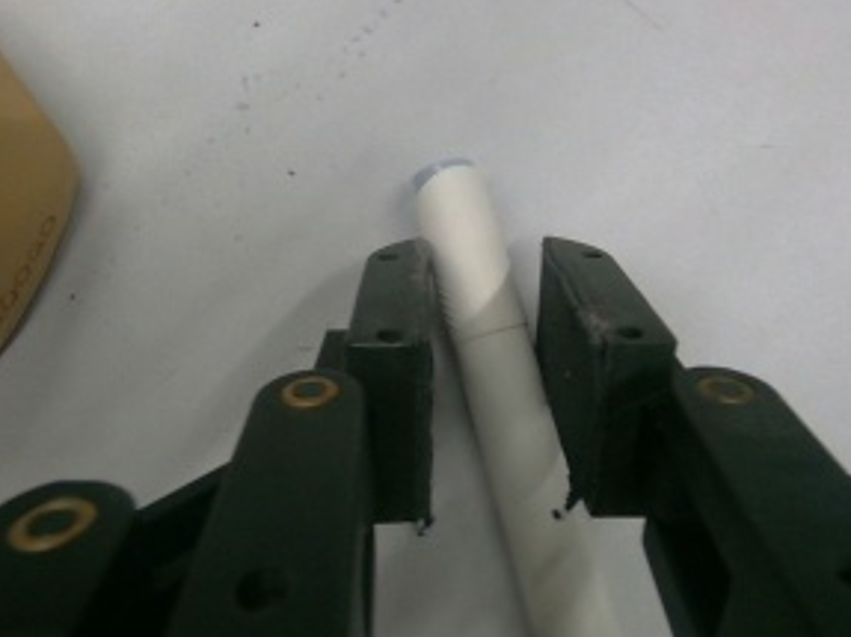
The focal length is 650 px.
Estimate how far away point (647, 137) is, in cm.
11.3
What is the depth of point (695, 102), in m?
0.113
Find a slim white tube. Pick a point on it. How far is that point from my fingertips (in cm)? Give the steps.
Where the fingertips would meet: at (479, 310), depth ≈ 10.8 cm
Slim white tube: at (573, 629), depth ≈ 9.1 cm
Forward = object depth − fingertip depth = 9.1 − 10.8 = -1.7 cm
Right of the fingertips ≈ 1.3 cm
Down from the fingertips ≈ 4.6 cm
Total distance = √(forward² + right² + down²) = √((-1.7)² + 1.3² + 4.6²) = 5.1 cm
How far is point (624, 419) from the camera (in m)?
0.075
